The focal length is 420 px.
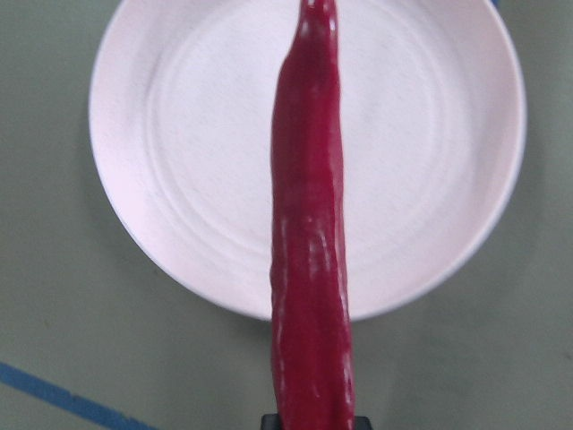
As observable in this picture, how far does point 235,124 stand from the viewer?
0.781 ft

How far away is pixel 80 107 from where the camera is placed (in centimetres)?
25.1

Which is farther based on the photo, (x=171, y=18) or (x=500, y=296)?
(x=171, y=18)

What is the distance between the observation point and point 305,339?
11.6 cm

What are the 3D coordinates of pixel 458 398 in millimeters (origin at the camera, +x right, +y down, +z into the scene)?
(86, 90, 207)

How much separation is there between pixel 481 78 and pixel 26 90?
0.27 m

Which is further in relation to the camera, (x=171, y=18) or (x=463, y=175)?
(x=171, y=18)

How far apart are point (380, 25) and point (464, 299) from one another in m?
0.16

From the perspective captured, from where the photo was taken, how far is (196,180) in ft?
0.77

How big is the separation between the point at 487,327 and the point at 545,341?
0.093ft

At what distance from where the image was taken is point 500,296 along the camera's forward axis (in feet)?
0.70

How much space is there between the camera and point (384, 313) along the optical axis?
21.6 centimetres

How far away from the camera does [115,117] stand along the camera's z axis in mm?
237

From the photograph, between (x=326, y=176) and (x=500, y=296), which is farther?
(x=500, y=296)

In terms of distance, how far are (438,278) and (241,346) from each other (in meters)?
0.11

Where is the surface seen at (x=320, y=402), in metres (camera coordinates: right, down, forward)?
(0.009, 0.050, 0.113)

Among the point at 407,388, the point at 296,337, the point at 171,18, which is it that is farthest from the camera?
the point at 171,18

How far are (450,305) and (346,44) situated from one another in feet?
0.51

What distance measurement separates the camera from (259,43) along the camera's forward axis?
24.3 centimetres

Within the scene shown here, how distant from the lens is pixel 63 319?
0.755 feet

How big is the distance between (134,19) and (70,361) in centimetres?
19.6

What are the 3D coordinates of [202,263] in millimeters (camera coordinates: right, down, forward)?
(-44, 24, 220)

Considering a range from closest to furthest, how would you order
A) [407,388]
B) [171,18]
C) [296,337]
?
1. [296,337]
2. [407,388]
3. [171,18]
